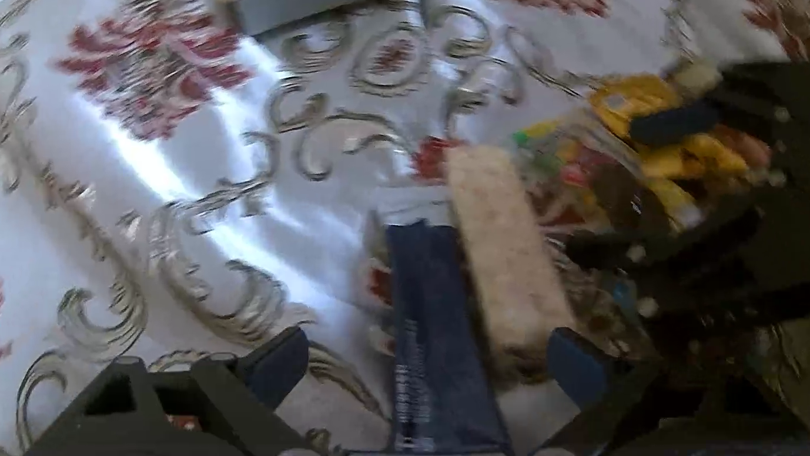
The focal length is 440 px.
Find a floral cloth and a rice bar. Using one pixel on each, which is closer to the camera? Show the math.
Floral cloth: pixel (164, 183), depth ≈ 20.4 cm
Rice bar: pixel (519, 292), depth ≈ 16.8 cm
Compare the depths: 16.8 < 20.4
Answer: rice bar
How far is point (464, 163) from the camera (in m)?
0.230
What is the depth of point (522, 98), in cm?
28.6
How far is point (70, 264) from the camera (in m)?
0.188
